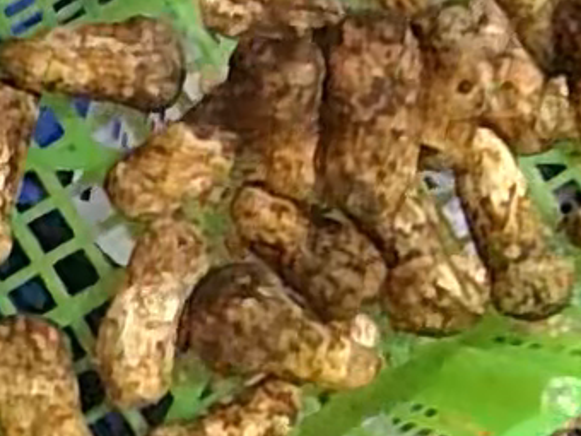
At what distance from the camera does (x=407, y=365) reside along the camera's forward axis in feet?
1.413

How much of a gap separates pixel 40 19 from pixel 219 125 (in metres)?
0.076

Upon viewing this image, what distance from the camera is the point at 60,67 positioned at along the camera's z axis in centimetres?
39.5

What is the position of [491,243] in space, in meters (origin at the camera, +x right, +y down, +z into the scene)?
(0.072, 0.009, 0.421)

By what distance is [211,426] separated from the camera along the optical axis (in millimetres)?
394

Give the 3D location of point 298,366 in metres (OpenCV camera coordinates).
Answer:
(0.003, 0.052, 0.400)

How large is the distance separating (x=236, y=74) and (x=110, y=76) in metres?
0.047

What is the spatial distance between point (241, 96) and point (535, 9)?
0.121 m

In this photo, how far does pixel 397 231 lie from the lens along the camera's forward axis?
1.347 feet

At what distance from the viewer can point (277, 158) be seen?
15.62 inches

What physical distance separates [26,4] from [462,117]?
0.516ft

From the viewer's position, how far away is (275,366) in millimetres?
395

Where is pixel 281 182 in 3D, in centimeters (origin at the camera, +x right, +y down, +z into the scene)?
(-0.3, -1.3, 40.4)

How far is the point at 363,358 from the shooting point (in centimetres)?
40.8

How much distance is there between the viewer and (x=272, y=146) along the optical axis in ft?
1.289

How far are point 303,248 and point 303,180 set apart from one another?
24 mm

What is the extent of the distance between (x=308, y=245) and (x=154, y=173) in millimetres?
60

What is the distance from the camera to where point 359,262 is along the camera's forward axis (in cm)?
40.3
